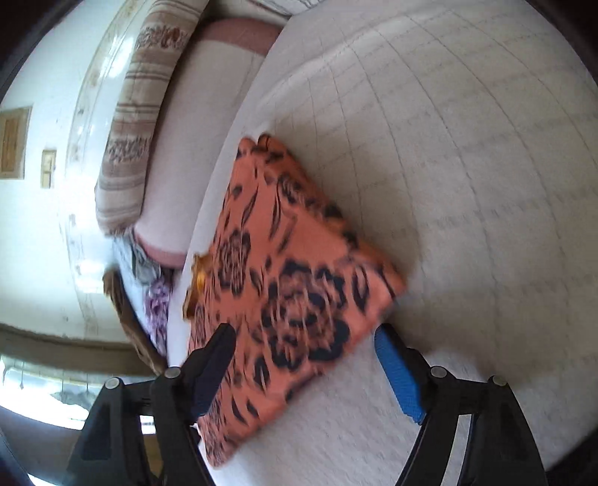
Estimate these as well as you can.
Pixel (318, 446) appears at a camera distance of 13.3 centimeters.
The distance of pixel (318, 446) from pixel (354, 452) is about 3.6 centimeters.
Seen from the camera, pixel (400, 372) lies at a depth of 7.7 centimeters.
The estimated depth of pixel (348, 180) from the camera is 14.9 centimeters.
